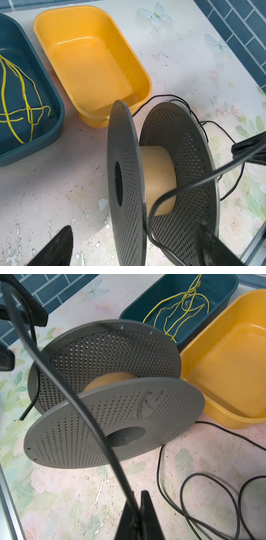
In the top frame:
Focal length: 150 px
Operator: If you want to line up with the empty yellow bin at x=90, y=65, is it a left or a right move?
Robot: Confirmed: left.
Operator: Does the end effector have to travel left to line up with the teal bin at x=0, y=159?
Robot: yes
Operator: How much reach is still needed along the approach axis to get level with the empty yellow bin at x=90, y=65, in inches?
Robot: 13.4 in in the pointing direction.
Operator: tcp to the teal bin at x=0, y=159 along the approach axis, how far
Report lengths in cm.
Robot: 11.5 cm or so.
